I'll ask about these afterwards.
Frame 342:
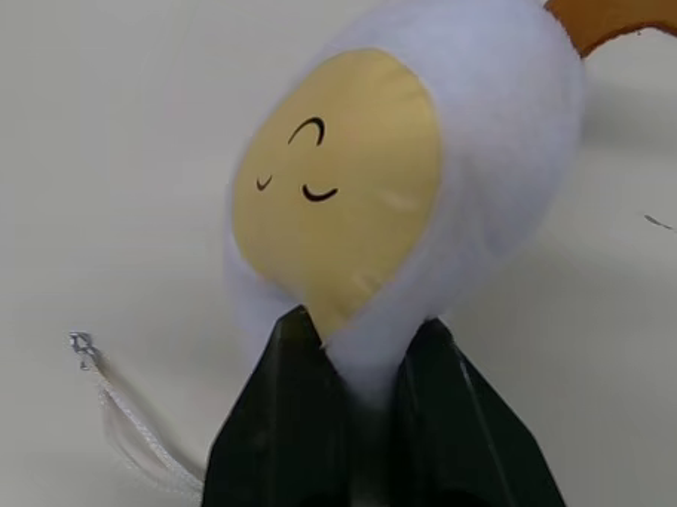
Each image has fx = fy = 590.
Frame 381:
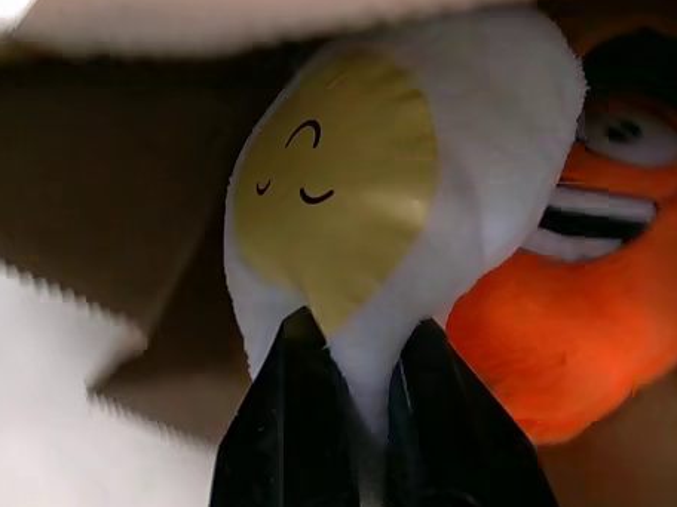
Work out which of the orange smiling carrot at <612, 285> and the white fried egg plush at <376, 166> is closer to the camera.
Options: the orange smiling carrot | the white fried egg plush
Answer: the white fried egg plush
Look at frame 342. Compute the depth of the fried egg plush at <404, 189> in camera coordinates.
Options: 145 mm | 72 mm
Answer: 72 mm
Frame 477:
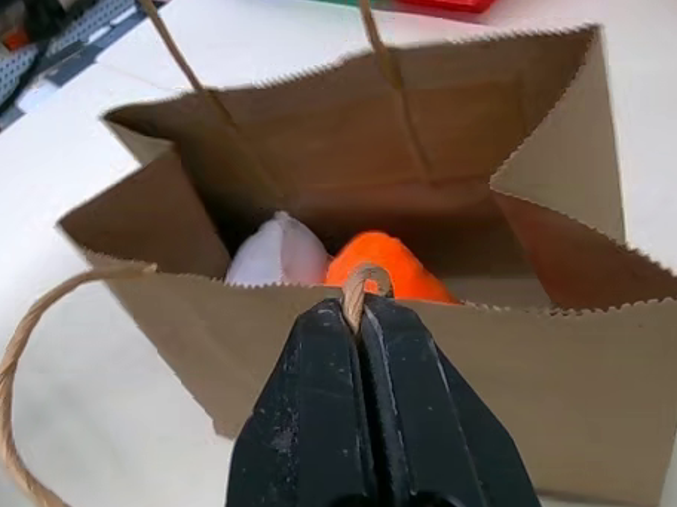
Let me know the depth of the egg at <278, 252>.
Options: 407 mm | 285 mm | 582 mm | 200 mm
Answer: 285 mm
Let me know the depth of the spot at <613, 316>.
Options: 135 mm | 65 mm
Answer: 135 mm
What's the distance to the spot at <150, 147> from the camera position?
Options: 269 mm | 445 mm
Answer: 269 mm
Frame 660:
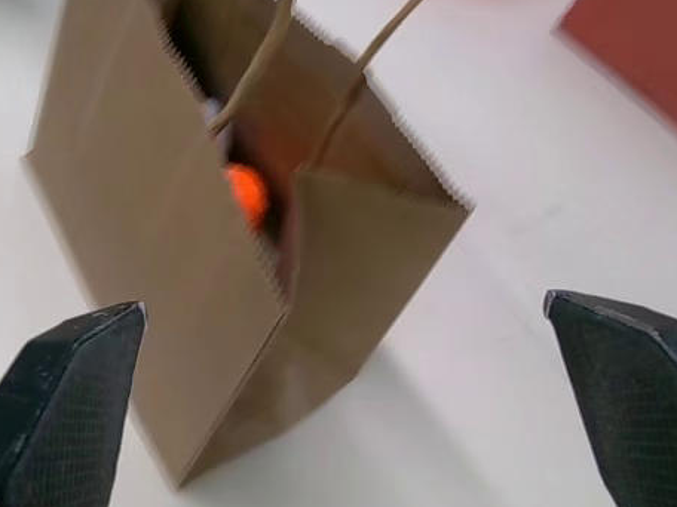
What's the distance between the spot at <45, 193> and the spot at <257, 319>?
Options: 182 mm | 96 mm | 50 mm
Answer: 182 mm
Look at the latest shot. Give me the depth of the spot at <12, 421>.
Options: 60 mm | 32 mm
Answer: 60 mm
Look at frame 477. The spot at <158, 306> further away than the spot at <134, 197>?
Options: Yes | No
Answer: No
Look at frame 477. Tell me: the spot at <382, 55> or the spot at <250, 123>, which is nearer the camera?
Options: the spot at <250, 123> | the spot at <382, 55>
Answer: the spot at <382, 55>
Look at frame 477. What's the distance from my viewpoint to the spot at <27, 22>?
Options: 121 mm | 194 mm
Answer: 194 mm
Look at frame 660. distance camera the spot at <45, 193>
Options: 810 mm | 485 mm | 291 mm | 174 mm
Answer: 291 mm
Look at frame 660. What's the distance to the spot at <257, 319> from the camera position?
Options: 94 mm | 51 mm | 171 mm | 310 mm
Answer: 171 mm
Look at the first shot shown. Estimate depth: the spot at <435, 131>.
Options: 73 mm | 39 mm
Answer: 73 mm
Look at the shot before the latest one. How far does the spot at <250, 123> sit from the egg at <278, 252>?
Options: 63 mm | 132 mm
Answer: 63 mm
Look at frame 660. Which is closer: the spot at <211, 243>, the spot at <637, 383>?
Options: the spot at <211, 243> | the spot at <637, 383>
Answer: the spot at <637, 383>
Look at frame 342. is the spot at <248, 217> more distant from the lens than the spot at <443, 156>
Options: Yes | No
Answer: Yes
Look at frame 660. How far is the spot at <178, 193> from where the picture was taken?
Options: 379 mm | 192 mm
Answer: 192 mm
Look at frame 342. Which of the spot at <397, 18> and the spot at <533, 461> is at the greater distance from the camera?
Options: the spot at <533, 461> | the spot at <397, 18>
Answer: the spot at <397, 18>
